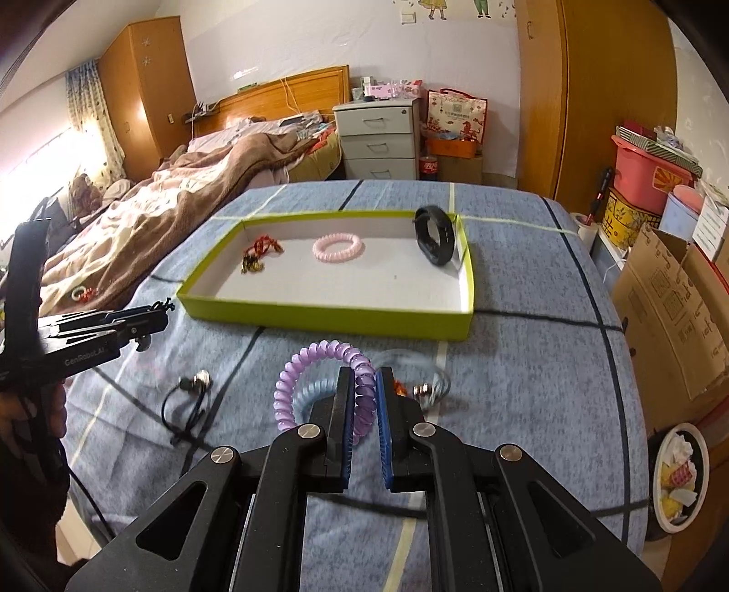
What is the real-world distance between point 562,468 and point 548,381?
67mm

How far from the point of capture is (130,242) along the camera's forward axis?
0.565m

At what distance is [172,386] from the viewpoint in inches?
7.93

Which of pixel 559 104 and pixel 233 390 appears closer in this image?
pixel 233 390

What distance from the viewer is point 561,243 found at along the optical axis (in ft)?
0.910

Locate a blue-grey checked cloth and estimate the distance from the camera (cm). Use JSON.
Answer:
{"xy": [524, 364], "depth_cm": 18.2}

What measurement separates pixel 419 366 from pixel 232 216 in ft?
1.350

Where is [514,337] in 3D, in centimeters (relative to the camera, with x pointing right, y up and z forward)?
(12.1, -2.5, 20.0)

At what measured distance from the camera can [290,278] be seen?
0.934ft

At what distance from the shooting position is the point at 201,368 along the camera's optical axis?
0.215 m

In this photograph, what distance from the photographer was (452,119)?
1.267 meters

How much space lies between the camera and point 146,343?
187 mm

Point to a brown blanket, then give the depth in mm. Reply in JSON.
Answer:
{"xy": [182, 205], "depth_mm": 664}

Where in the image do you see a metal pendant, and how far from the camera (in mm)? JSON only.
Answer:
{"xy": [202, 378], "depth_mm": 203}

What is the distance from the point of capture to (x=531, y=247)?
0.911 ft

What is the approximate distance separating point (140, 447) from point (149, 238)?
0.671m

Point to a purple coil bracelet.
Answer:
(315, 364)

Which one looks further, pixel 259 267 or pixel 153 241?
pixel 153 241

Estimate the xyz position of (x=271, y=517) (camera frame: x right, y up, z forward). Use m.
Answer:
(-0.018, -0.043, 0.043)

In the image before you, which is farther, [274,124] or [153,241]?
[274,124]

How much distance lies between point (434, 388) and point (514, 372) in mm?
62
